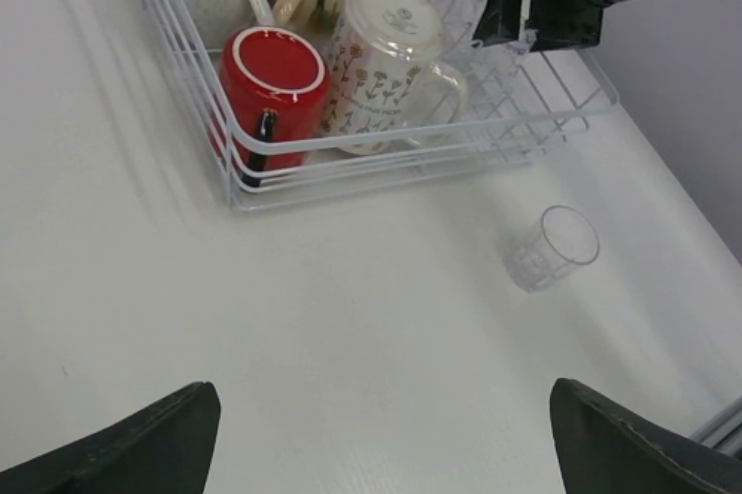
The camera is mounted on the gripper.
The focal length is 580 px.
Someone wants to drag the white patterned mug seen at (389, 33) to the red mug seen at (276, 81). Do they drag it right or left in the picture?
left
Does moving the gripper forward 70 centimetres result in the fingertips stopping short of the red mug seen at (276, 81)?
no
